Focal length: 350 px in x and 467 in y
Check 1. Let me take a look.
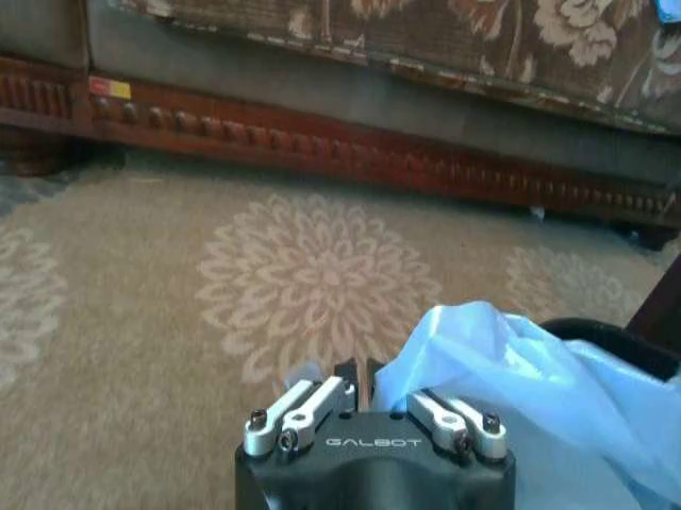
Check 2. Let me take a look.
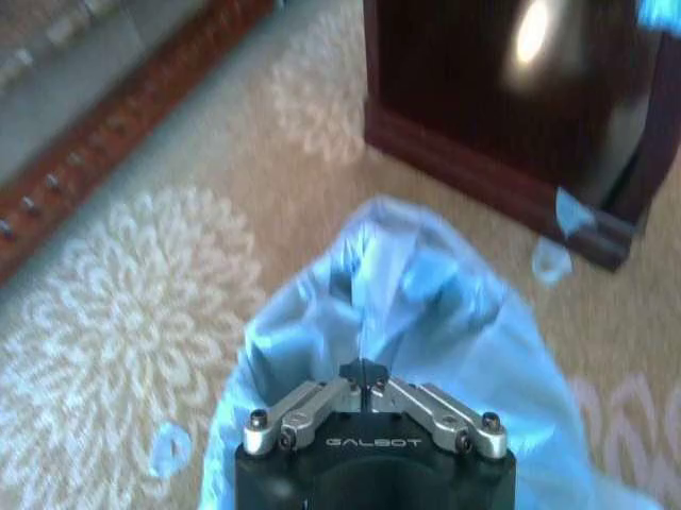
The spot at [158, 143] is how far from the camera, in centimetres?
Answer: 75.8
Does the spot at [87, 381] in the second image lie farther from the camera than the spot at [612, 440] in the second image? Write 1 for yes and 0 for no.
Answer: 1
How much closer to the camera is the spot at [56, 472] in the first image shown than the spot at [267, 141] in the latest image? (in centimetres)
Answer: 37.5
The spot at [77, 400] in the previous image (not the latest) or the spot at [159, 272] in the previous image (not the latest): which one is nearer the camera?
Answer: spot at [77, 400] in the previous image (not the latest)
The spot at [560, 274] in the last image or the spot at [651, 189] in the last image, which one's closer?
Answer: spot at [651, 189] in the last image
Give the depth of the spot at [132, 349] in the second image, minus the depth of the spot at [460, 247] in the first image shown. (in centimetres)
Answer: -25.0
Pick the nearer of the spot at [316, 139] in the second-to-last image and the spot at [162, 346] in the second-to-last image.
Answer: spot at [162, 346] in the second-to-last image
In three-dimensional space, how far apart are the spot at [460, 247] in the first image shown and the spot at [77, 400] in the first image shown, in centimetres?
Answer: 71.6
